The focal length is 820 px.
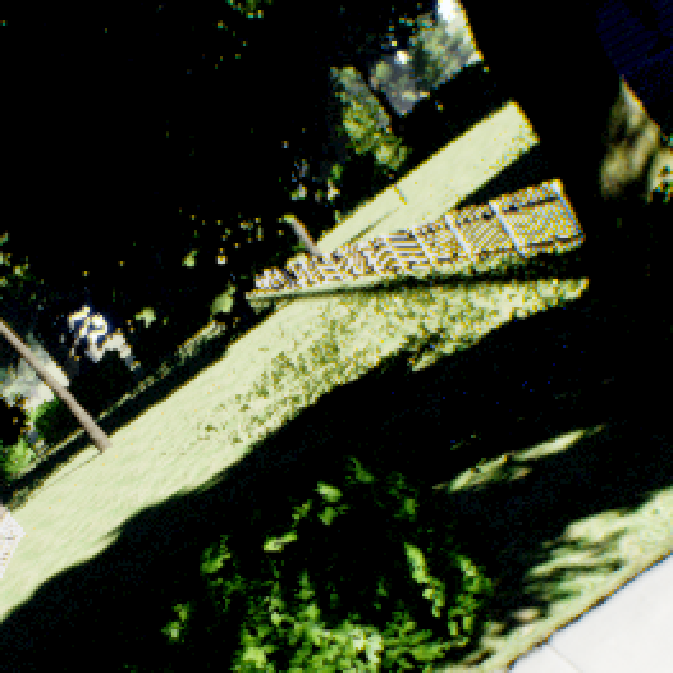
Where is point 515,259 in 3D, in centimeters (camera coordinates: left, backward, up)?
(-343, -1856, 134)

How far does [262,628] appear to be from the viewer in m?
6.51

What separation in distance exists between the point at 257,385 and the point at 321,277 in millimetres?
11666

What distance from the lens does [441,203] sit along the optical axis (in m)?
35.0

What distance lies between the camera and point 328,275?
3480 centimetres

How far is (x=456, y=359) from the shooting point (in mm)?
14927

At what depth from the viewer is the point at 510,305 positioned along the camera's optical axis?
15.9 metres

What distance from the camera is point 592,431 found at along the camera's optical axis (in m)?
9.47

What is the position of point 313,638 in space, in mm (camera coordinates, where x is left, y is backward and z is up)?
(168, -6443, -2452)

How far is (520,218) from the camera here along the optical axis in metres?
17.7

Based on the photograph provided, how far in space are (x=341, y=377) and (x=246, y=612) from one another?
1253cm

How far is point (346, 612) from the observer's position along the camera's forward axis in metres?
6.51

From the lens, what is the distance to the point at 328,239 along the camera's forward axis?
57122mm

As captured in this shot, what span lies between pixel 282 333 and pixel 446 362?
659 inches

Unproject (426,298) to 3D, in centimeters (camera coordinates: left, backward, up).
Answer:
(-192, -2077, 71)
